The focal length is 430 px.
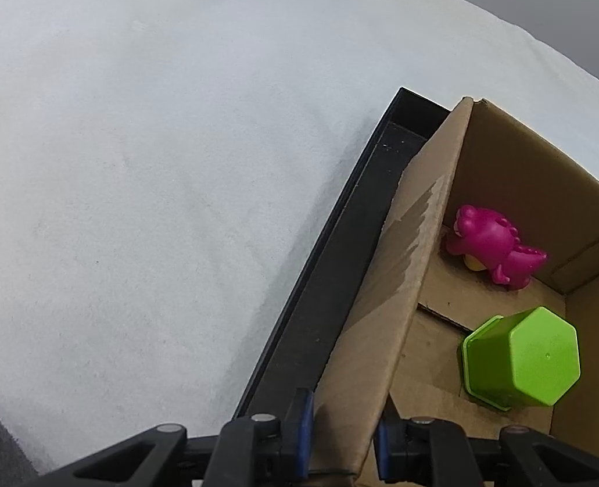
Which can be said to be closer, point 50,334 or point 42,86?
point 50,334

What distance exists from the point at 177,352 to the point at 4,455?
108 mm

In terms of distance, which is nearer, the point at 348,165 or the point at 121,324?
the point at 121,324

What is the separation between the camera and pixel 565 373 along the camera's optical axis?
0.610 ft

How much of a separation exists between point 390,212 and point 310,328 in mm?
85

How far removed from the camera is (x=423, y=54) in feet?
1.339

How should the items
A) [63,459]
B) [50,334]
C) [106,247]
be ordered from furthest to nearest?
[106,247], [50,334], [63,459]

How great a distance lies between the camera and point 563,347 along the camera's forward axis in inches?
7.51

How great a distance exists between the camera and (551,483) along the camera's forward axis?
5.8cm

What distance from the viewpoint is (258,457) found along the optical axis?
86 mm

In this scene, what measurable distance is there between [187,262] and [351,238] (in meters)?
0.096

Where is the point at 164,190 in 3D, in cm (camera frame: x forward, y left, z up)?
(25.2, 8.2, 3.3)

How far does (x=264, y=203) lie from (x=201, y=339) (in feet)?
0.304

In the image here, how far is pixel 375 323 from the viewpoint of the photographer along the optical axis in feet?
0.533

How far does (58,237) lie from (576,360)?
29.3 cm

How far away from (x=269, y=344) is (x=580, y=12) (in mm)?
1520

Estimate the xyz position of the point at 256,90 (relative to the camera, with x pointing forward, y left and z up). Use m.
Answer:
(0.317, 0.034, 0.117)

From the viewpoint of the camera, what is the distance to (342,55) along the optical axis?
37.0 cm

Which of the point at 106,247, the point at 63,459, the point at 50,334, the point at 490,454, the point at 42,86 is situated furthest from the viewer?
the point at 42,86

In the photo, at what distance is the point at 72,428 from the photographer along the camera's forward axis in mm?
171

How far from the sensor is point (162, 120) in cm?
28.4

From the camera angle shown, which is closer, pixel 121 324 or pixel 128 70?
pixel 121 324

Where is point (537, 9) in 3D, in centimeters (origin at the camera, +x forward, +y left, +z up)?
(115.4, -76.2, 83.0)
